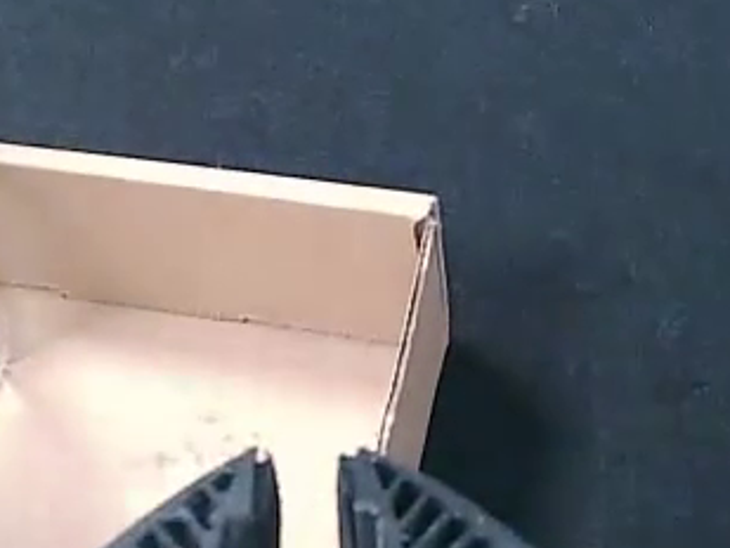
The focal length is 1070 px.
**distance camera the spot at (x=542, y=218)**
About 26.2cm.

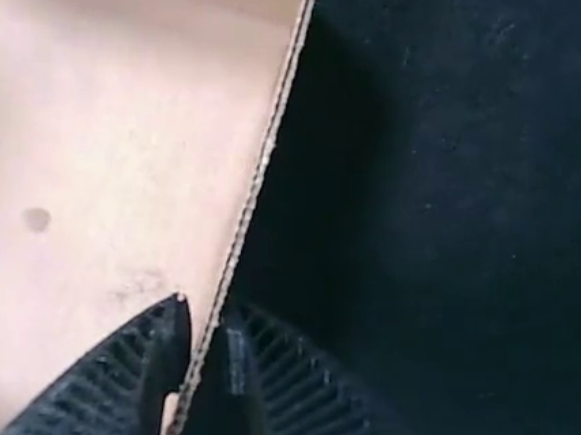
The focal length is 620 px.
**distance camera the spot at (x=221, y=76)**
About 16.5cm.

